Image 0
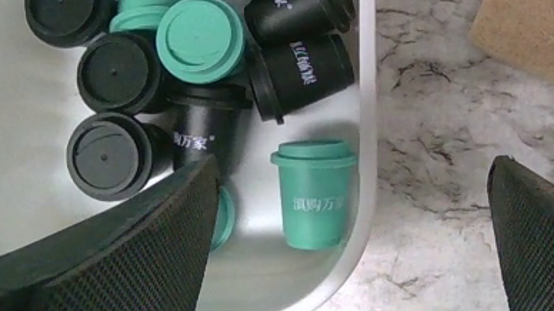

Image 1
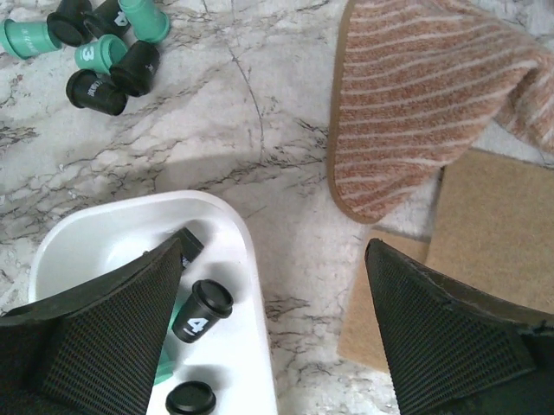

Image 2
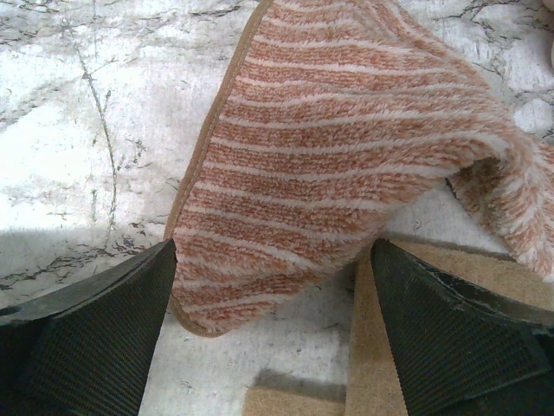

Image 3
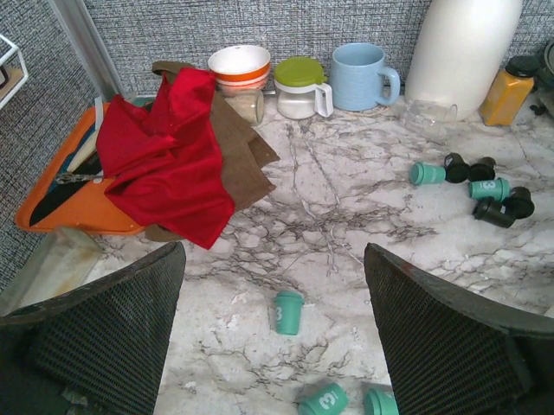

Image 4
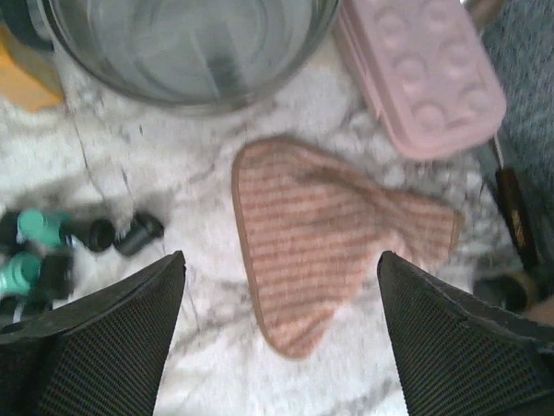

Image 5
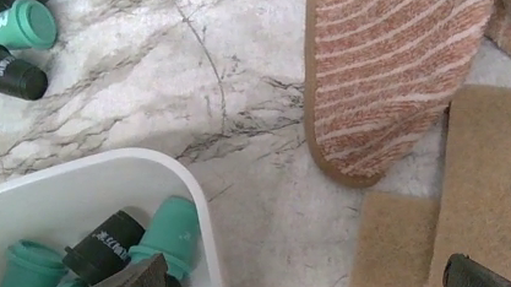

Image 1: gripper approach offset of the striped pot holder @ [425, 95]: 0.14 m.
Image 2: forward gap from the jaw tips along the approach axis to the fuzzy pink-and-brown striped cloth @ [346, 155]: 0.04 m.
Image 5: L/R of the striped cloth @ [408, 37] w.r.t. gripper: Right.
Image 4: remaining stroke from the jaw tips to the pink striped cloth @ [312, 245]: 0.11 m.
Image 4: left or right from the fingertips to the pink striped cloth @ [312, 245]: Right.
